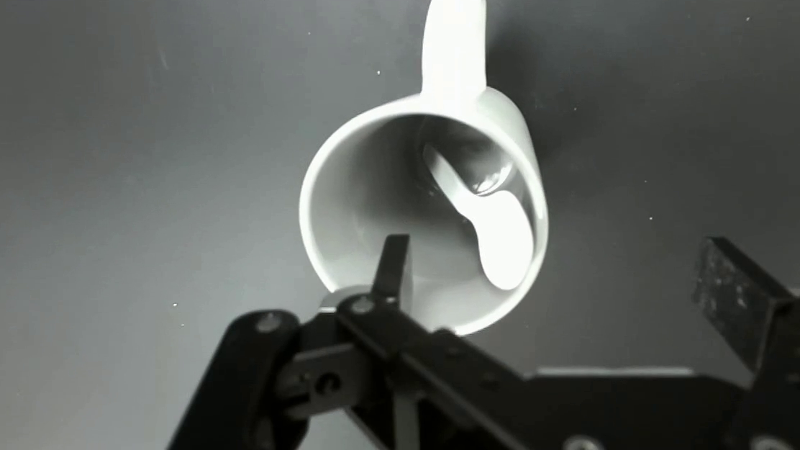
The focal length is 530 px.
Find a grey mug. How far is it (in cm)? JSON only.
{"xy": [439, 252], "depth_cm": 24.3}
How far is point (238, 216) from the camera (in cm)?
33.4
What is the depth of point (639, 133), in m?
0.282
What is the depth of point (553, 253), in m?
0.311
